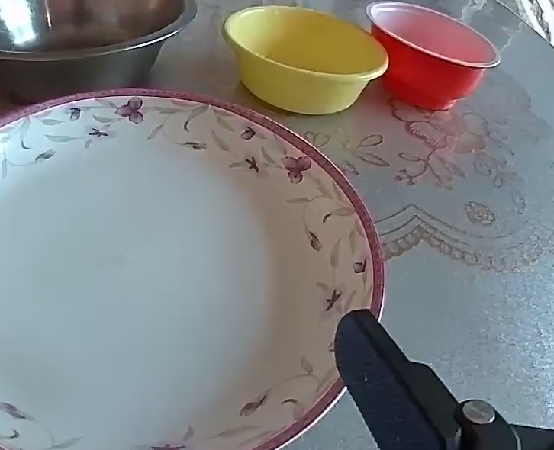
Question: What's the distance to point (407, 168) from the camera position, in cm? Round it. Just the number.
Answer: 29

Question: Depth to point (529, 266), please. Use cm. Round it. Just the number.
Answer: 25

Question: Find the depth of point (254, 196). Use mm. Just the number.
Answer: 236

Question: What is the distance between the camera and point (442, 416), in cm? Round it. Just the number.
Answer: 8

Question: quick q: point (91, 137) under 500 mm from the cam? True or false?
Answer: true

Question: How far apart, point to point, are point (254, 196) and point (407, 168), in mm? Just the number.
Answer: 111

